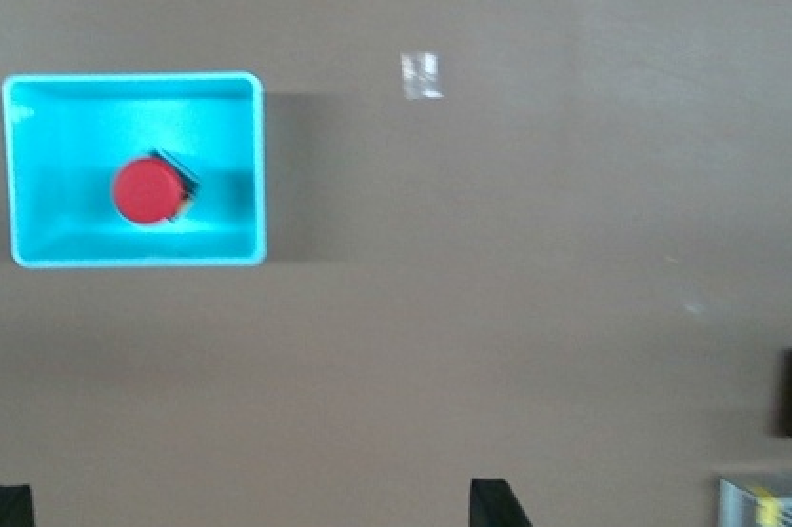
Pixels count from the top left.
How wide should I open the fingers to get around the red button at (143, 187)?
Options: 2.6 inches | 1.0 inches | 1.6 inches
1.6 inches
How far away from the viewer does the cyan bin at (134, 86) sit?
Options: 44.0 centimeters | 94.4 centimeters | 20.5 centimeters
44.0 centimeters
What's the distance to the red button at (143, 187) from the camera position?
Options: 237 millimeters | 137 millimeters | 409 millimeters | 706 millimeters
409 millimeters
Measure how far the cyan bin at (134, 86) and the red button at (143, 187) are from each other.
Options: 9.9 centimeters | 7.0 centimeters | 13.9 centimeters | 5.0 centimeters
7.0 centimeters
